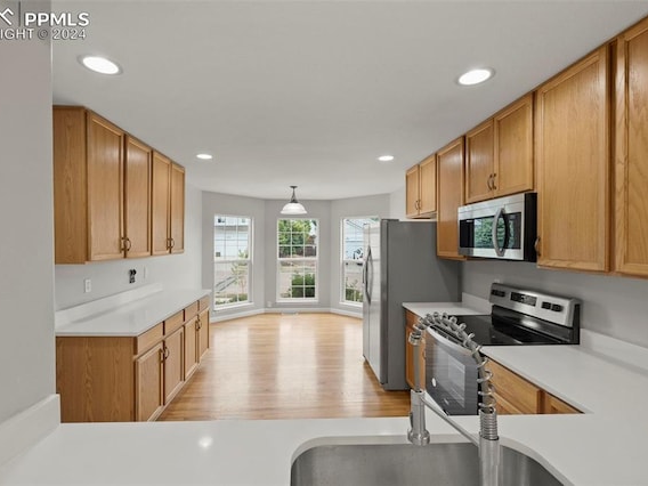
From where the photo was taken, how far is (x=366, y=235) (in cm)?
422

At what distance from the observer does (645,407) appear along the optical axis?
1.38 metres

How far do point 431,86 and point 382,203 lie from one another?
4555mm

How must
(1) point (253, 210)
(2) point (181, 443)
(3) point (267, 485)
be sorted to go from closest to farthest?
1. (3) point (267, 485)
2. (2) point (181, 443)
3. (1) point (253, 210)

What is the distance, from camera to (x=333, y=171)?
441cm

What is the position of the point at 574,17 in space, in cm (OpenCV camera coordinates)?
(96, -86, 144)

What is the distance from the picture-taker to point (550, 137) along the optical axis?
1.99m

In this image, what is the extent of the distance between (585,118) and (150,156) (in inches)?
127

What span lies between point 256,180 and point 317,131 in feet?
7.69

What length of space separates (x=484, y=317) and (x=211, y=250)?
463cm

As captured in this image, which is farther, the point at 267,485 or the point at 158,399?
the point at 158,399

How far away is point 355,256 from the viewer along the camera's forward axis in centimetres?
703

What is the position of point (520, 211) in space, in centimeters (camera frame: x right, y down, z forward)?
(112, -18, 213)

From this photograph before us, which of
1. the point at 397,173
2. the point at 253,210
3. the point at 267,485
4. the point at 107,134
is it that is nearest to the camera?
the point at 267,485

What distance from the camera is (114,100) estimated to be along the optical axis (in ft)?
7.20

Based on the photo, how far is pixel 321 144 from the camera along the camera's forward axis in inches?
126

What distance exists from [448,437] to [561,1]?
5.03 ft

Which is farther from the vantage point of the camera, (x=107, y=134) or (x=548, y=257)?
(x=107, y=134)

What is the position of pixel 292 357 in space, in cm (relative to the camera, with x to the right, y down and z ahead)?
(-40, 143, 457)

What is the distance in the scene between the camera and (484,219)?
8.39 feet

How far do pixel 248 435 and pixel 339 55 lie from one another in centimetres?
157

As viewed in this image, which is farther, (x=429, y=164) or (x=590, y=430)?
(x=429, y=164)

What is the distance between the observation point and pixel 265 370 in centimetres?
412
